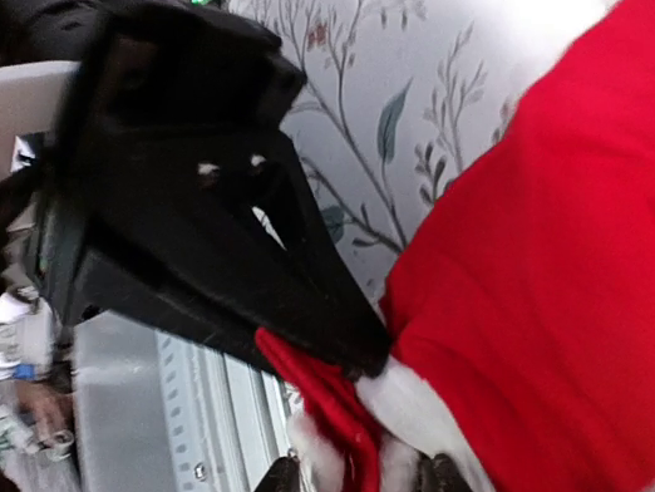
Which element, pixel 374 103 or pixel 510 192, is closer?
pixel 510 192

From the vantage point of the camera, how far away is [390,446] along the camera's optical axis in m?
0.092

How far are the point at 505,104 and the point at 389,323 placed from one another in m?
0.067

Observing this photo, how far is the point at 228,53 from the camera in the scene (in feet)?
0.344

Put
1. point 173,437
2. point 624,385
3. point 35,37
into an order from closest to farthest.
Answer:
point 624,385 < point 35,37 < point 173,437

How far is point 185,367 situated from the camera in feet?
0.742

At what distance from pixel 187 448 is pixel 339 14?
23.6 centimetres

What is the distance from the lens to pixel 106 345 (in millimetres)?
406

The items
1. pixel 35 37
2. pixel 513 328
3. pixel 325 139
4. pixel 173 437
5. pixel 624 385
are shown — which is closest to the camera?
pixel 624 385

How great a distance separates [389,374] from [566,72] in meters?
0.083

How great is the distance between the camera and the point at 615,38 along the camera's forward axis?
75mm

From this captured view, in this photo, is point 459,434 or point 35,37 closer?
point 459,434

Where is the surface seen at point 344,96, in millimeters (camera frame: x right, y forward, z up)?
(6, 158, 58)

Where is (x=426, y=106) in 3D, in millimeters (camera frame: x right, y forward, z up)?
(30, 126, 44)

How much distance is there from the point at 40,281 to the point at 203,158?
0.228ft

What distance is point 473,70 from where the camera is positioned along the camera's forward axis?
0.114 m

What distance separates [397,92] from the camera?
137 millimetres

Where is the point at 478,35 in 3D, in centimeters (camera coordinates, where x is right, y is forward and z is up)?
(4.5, 11.3, 6.4)

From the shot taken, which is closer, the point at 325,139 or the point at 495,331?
the point at 495,331

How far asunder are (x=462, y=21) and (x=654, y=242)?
3.62 inches

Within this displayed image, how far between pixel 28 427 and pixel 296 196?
3.417ft

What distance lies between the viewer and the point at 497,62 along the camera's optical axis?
10.8cm

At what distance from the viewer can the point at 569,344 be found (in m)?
0.073
